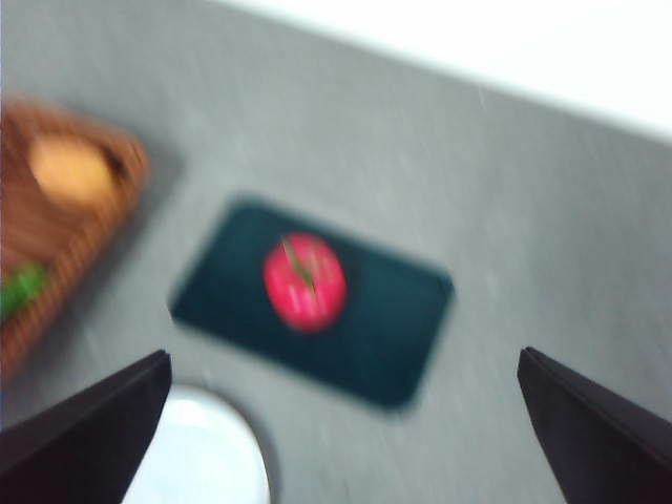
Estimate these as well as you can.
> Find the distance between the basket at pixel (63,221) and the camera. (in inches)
20.0 inches
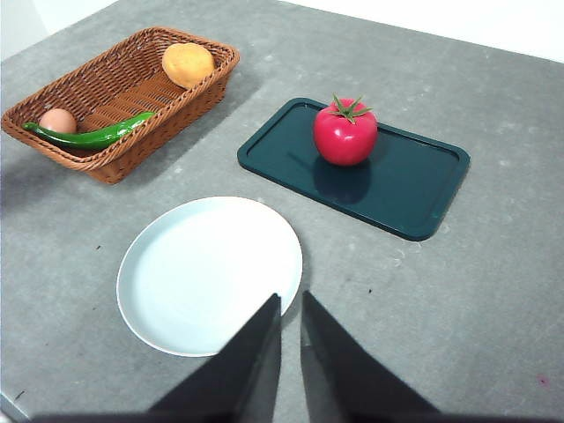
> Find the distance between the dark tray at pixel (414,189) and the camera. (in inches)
18.7 inches
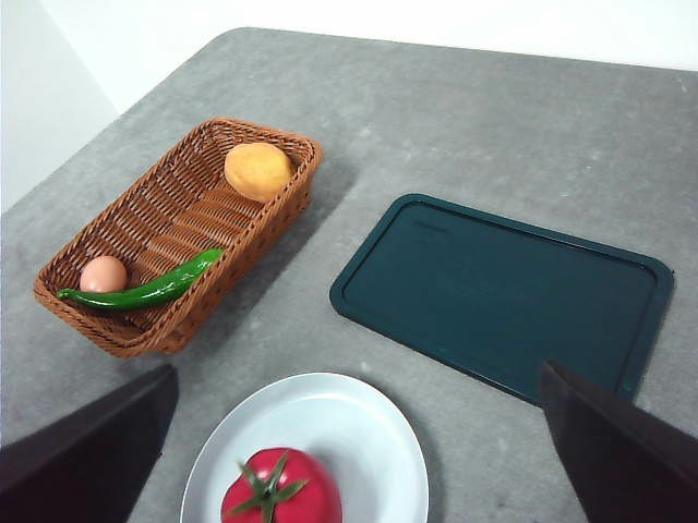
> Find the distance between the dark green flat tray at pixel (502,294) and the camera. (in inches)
17.1 inches
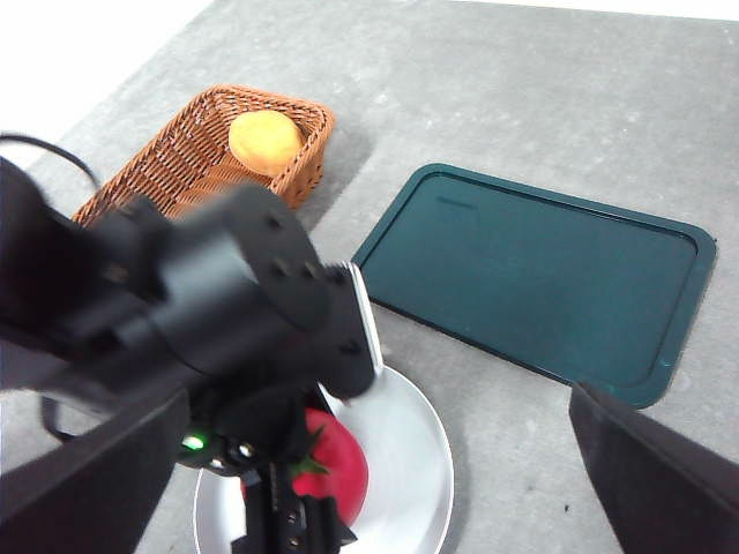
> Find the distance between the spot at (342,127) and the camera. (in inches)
23.5 inches
